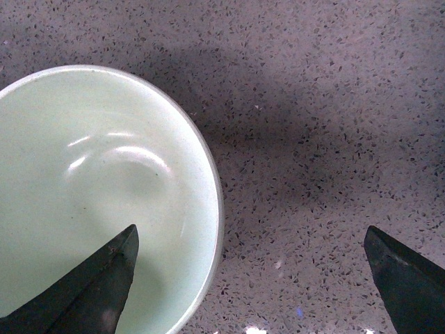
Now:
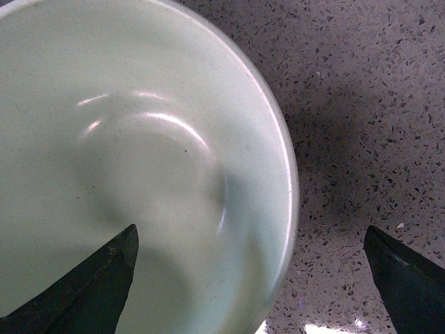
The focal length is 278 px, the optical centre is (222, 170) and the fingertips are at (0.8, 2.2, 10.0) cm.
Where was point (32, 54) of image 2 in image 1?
[33, 111]
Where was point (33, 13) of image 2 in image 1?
[34, 85]
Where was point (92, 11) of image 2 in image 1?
[76, 80]
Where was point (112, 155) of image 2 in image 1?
[98, 181]
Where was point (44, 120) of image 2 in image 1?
[43, 158]
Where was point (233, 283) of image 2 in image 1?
[195, 276]
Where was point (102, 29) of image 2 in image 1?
[84, 91]
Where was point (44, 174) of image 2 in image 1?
[44, 200]
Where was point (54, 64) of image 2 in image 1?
[50, 116]
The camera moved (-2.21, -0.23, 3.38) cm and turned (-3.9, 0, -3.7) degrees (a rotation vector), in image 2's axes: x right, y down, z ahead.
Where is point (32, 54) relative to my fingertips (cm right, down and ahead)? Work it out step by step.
Match in image 1: (33, 111)
Lens distortion: small
Without the rotation = (33, 111) rotated by (3.9, 0, 3.7) degrees = (34, 79)
Parallax in y = 79 - 54 = 25 px
Pixels from centre = 79 - 170 = -91 px
Depth = (focal length * move down - pixels from centre * move ahead) / parallax = (278 * (-0.23) - (-91) * 3.38) / 25 = (-63.94 - (-307.58)) / 25 = 243.64 / 25 = 9.7 cm
Right of the camera = (x - centre x) * depth / focal length = (32 - 222) * 9.7 / 278 = -6.6 cm
Down from the camera = (y - centre y) * depth / focal length = (54 - 170) * 9.7 / 278 = -4.0 cm
Offset = (right, down, depth) - fingertips = (-6.6, -4.0, 9.7) - (0.8, 2.2, 10.0) = (-7.4, -6.2, -0.3) cm
If I closed now, would that point be between the fingertips? no
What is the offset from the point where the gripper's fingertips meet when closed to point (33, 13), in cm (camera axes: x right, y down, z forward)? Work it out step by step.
Match in image 1: (34, 85)
Lens distortion: small
Without the rotation = (34, 85) rotated by (3.9, 0, 3.7) degrees = (36, 51)
Parallax in y = 51 - 13 = 38 px
Pixels from centre = 51 - 170 = -119 px
Depth = (focal length * move down - pixels from centre * move ahead) / parallax = (278 * (-0.23) - (-119) * 3.38) / 38 = (-63.94 - (-402.22)) / 38 = 338.28 / 38 = 8.9 cm
Right of the camera = (x - centre x) * depth / focal length = (33 - 222) * 8.9 / 278 = -6.1 cm
Down from the camera = (y - centre y) * depth / focal length = (13 - 170) * 8.9 / 278 = -5.0 cm
Offset = (right, down, depth) - fingertips = (-6.1, -5.0, 8.9) - (0.8, 2.2, 10.0) = (-6.9, -7.2, -1.1) cm
If I closed now, would that point be between the fingertips? no
